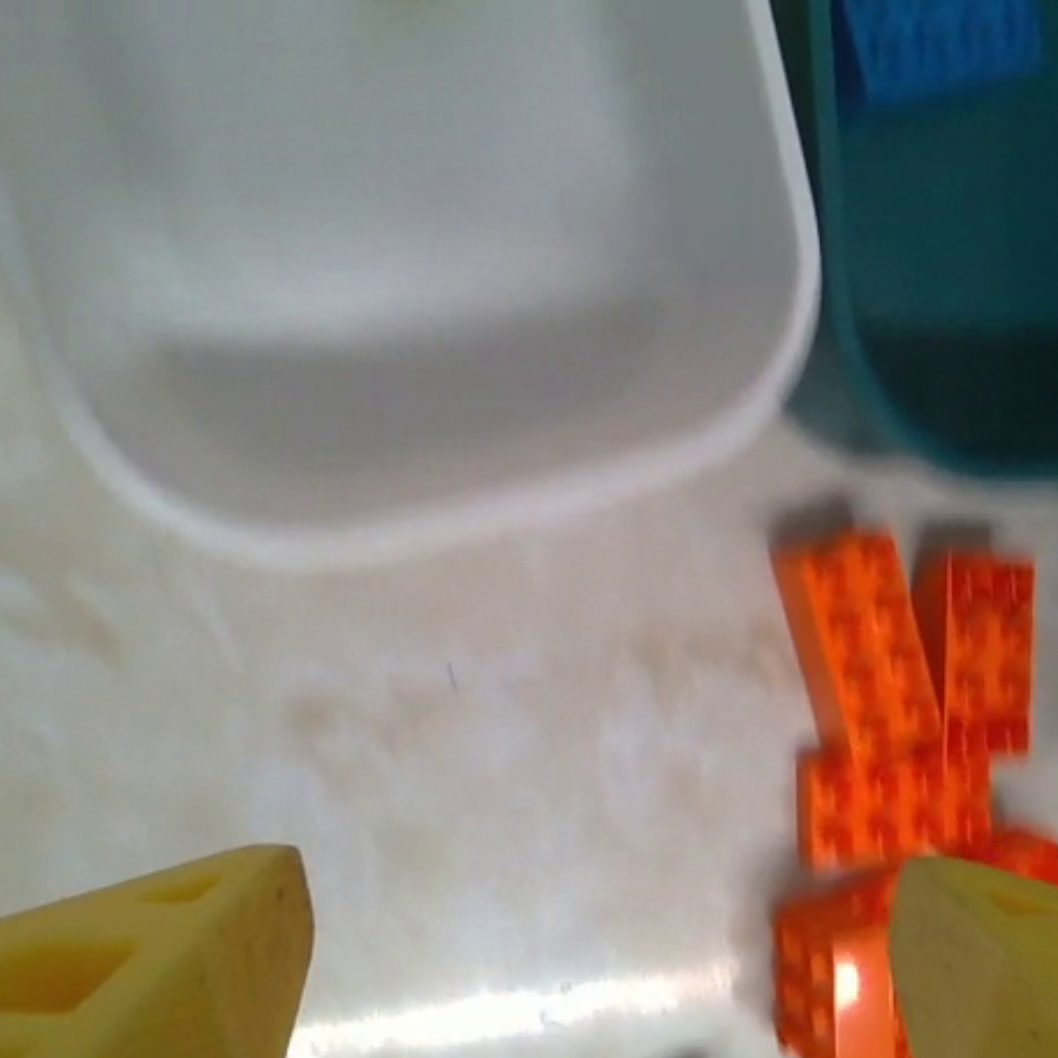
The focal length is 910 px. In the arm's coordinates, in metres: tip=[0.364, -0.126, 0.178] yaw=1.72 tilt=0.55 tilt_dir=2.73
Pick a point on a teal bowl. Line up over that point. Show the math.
Teal bowl: pixel (1052, 348)
Spot straight below the gripper: (415, 688)
Error right in the picture ≈ 0.205 m
Error up in the picture ≈ 0.106 m
Picture right, in the arm's axes = (cos(yaw), sin(yaw)) = (cos(1.72), sin(1.72)) = (-0.149, 0.989)
Picture up, in the arm's axes = (-sin(yaw), cos(yaw)) = (-0.989, -0.149)
Move = error right × picture right + error up × picture up = 0.205 × (-0.149, 0.989) + 0.106 × (-0.989, -0.149) = (-0.135, 0.187) m
Target = tip + move = (0.364, -0.126) + (-0.135, 0.187) = (0.229, 0.061) m
Distance to move = √((-0.135)² + 0.187²) = 0.231 m
Already lined up (within 0.02 m)? 0.231 ≥ 0.02, so no
